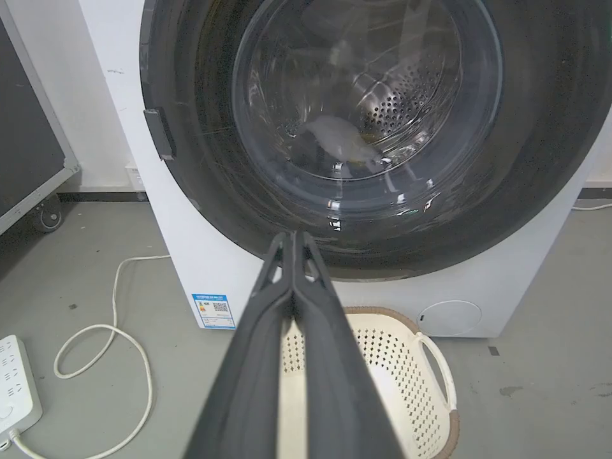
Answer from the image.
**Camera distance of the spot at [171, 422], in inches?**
Close to 21.8 inches.

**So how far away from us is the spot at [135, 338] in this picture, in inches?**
It's about 27.4 inches away.

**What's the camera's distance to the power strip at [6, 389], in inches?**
22.9 inches.

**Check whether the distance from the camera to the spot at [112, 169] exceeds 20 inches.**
yes

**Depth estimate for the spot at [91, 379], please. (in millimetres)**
Close to 625 millimetres.

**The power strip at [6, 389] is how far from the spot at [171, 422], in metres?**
Approximately 0.357 metres.

